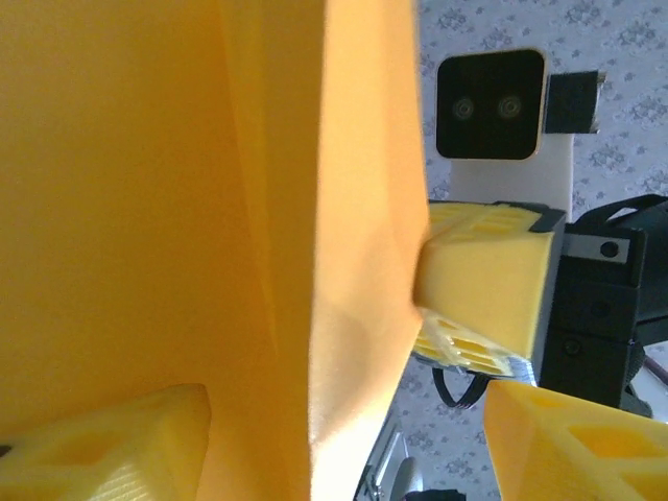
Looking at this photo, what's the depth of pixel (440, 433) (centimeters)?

Looking through the camera, pixel (440, 433) is about 77.2 centimeters away.

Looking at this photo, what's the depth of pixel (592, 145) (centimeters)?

Looking through the camera, pixel (592, 145) is about 64.0 centimeters away.

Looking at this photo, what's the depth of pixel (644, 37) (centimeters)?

Looking through the camera, pixel (644, 37) is about 60.8 centimeters away.

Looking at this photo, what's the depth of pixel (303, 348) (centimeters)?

Looking through the camera, pixel (303, 348) is about 7.3 centimeters away.

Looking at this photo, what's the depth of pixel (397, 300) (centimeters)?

Looking through the camera, pixel (397, 300) is about 9.4 centimeters away.

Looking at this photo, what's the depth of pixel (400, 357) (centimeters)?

Looking through the camera, pixel (400, 357) is about 10.3 centimeters away.

